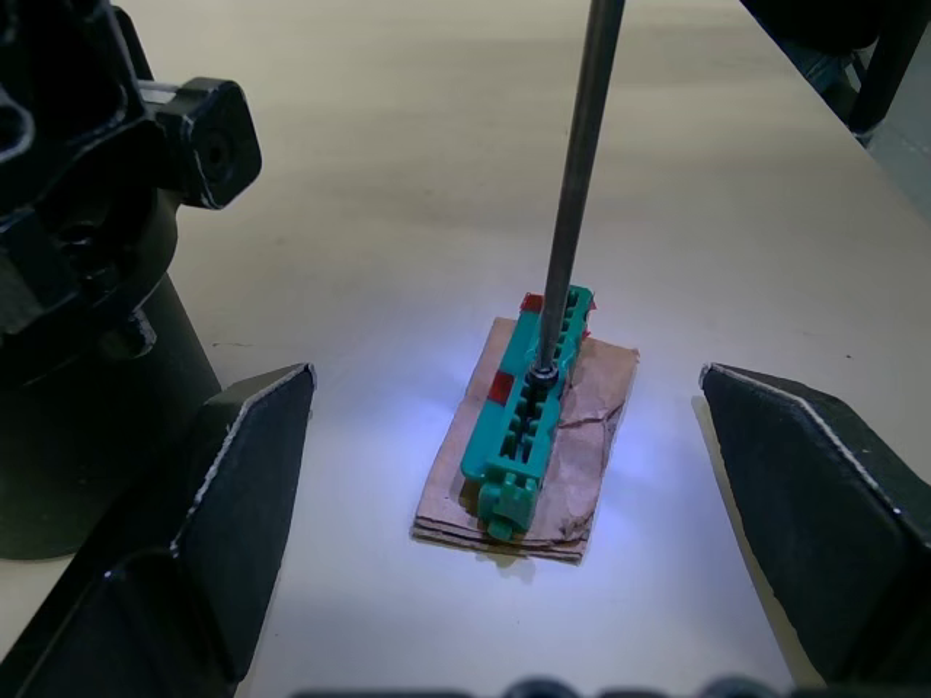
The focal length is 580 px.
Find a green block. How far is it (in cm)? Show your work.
Position in the image: (505, 457)
Opposite edges: (487, 398), (557, 418)
Size in the image = √((557 − 487)² + (418 − 398)²) = 73 px
True size ≈ 1.2 cm
Depth = focal length × true size / size in the image = 580 × 1.2 / 73 = 9.5 cm
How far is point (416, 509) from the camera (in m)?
0.095
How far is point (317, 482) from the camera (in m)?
0.097
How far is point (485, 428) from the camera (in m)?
0.093
